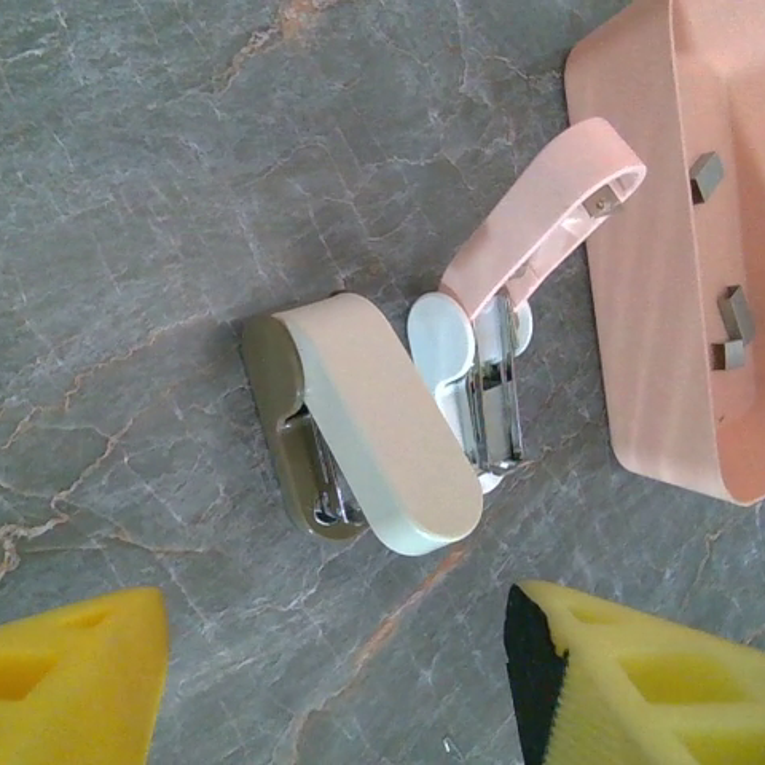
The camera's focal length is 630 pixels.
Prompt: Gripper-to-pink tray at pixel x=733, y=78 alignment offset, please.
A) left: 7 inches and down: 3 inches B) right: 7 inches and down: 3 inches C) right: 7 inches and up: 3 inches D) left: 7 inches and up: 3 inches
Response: C)

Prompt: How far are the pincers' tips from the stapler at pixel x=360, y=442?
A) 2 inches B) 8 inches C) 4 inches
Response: A)

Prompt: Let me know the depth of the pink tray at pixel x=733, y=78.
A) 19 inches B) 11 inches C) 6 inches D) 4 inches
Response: B)

